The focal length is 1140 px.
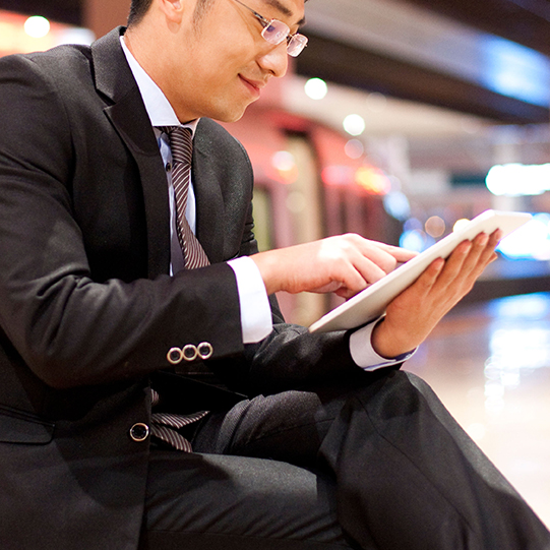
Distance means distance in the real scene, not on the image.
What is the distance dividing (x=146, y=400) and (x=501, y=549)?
573mm

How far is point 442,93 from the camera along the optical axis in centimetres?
2617

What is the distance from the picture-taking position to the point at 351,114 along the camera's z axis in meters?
32.1

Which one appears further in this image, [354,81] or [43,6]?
[354,81]

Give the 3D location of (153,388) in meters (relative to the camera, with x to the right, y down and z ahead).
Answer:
(-0.22, 0.21, 2.09)

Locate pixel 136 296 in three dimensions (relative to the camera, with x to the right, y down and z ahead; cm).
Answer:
(-20, 3, 164)

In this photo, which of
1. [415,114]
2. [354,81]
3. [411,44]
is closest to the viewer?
[411,44]

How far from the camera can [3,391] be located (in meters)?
1.74

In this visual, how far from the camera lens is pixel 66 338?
1.60 m

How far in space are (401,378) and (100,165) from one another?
22.9 inches

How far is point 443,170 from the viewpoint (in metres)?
47.0

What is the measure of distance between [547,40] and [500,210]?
19022mm

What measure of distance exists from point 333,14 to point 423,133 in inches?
849

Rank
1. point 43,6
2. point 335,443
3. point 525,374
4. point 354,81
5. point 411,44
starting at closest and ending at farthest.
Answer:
point 335,443
point 525,374
point 43,6
point 411,44
point 354,81

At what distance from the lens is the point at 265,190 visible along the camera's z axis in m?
12.5

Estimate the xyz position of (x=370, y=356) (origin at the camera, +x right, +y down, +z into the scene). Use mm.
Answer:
(158, 134, 1910)

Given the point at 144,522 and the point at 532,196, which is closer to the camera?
the point at 144,522

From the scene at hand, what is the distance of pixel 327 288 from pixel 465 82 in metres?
24.1

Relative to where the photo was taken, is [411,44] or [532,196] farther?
[532,196]

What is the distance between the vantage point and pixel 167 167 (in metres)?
1.96

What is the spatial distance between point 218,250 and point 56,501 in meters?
0.56

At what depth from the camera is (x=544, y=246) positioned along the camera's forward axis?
163ft

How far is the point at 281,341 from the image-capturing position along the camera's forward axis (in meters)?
2.14
